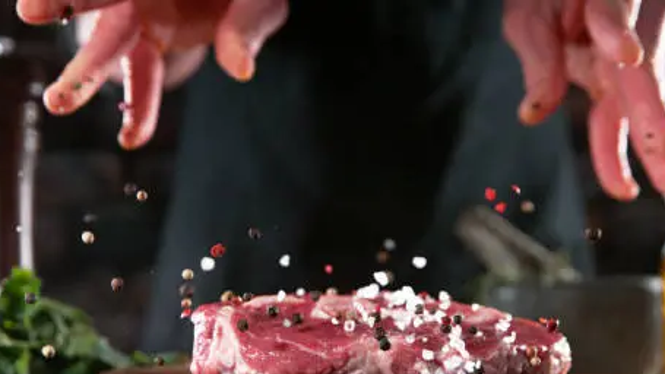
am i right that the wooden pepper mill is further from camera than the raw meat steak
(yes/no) yes
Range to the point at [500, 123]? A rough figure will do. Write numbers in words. one thousand four hundred ninety-three millimetres
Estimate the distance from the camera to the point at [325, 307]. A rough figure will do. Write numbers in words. eight hundred fifty-two millimetres
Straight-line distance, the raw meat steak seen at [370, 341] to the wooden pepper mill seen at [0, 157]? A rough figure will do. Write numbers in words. three hundred twenty-three millimetres
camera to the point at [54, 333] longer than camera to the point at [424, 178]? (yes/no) no
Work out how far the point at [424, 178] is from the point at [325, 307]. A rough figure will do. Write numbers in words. five hundred ninety-nine millimetres
